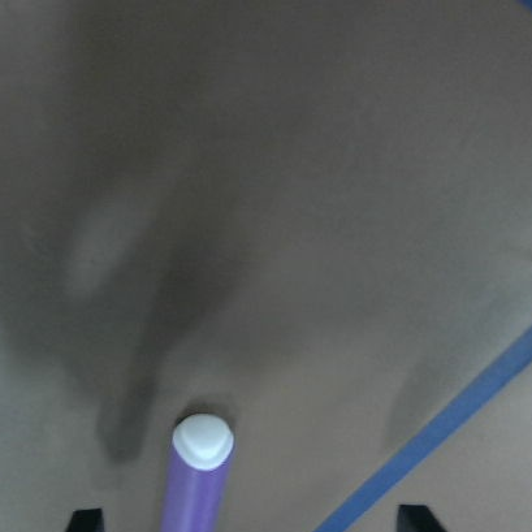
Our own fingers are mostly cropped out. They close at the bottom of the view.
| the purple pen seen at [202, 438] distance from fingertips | 3.2 centimetres |
